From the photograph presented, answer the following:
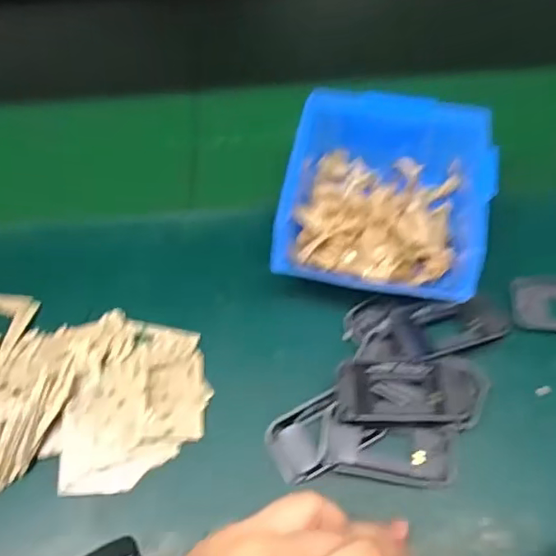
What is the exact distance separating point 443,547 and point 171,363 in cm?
18.9

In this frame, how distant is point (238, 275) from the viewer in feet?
1.31

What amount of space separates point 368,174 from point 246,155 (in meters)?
0.10

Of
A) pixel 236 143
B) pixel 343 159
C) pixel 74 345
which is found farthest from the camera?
pixel 236 143

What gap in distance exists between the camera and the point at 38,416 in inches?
13.52

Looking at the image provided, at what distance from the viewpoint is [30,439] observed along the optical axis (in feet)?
1.12

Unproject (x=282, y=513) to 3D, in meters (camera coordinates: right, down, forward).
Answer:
(0.002, 0.115, 0.282)

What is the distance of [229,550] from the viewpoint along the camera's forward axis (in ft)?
0.86

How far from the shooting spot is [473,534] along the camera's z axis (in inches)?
12.50

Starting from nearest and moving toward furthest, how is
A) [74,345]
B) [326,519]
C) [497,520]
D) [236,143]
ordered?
[326,519], [497,520], [74,345], [236,143]

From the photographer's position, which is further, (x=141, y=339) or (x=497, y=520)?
(x=141, y=339)

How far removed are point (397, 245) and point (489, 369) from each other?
9.9cm

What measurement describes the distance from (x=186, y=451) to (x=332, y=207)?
0.18 meters

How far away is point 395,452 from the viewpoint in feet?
1.10

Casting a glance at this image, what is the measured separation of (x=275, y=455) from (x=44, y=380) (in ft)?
0.49

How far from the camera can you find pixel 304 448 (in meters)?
0.34

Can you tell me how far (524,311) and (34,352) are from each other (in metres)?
0.32

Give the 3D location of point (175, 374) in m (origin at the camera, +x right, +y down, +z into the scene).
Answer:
(-0.064, 0.060, 0.361)

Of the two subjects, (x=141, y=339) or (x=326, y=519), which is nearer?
(x=326, y=519)

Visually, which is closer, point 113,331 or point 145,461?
point 145,461

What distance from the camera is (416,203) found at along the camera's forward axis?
40.2 centimetres

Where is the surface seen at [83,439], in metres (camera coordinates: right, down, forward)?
(-0.114, 0.094, 0.338)

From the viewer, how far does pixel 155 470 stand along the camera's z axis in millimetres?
340
